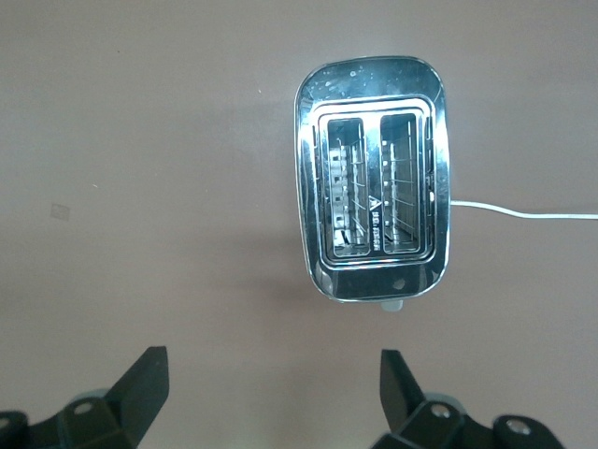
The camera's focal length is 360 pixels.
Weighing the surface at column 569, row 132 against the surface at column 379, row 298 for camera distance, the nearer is the surface at column 379, row 298.
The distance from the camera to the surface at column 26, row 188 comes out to 55.8cm.
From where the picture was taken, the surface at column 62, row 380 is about 61.0cm away.
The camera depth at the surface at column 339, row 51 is 52.1cm.
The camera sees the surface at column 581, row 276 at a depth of 56.5cm.
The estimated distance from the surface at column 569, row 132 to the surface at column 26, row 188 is 83.1cm.
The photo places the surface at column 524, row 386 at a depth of 59.7cm.
